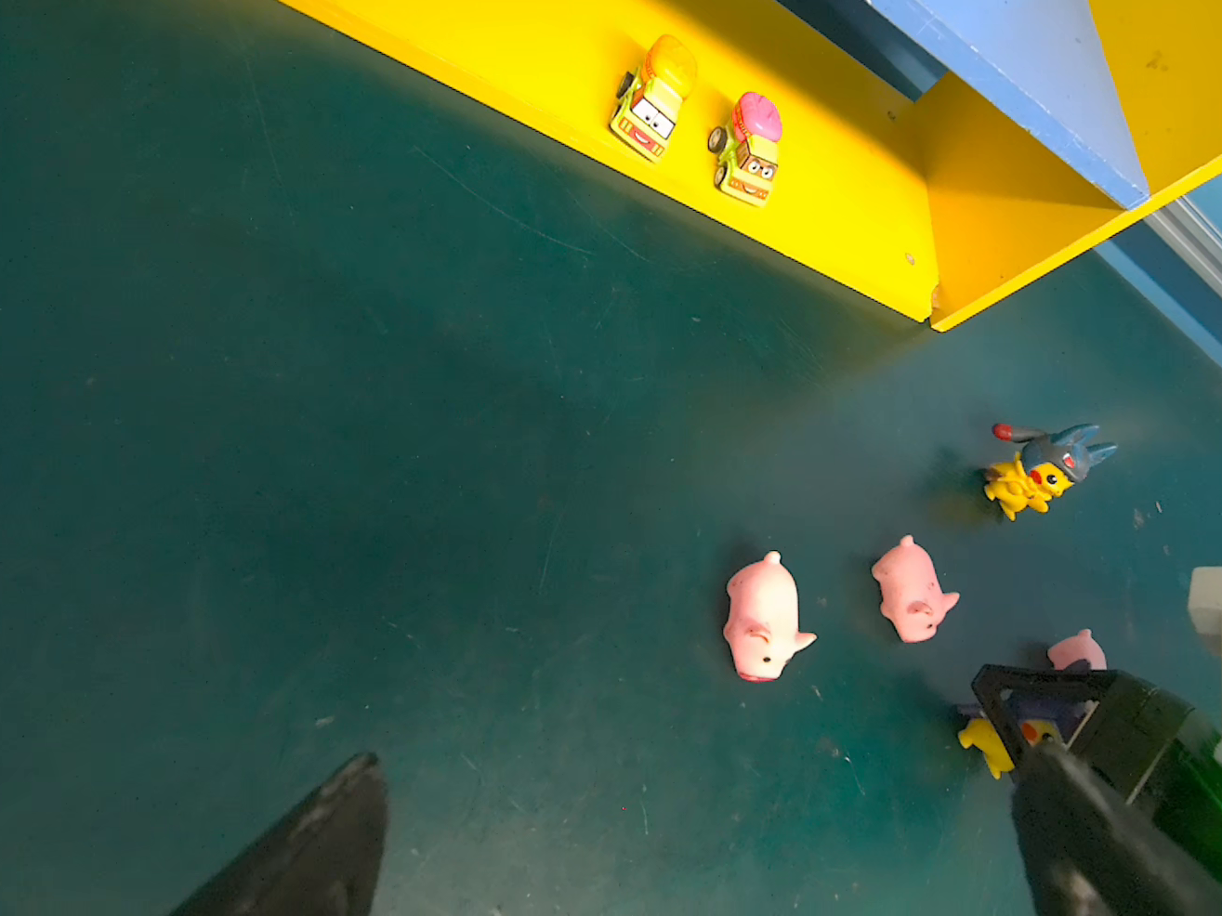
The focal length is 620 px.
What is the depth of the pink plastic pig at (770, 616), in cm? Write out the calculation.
Real span ≈ 3.3 cm
Edges: (723, 634), (797, 606)
Span in pixels = √((797 − 723)² + (634 − 606)²) = 79 px
Distance = focal length × real span / span in pixels = 620 × 3.3 / 79 = 25.9 cm
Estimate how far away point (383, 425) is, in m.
0.223
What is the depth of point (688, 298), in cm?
32.0
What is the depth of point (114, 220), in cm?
20.0
